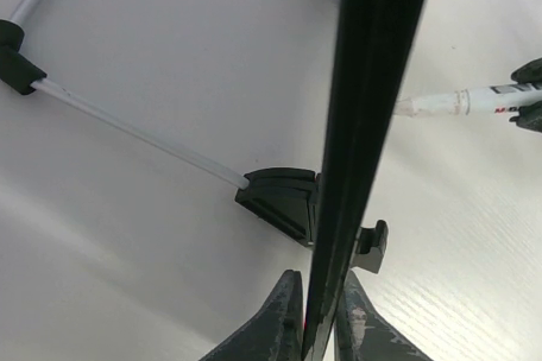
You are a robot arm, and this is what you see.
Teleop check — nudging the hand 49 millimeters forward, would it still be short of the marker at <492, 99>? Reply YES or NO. YES.
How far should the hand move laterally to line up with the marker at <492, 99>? 6.4 centimeters right.
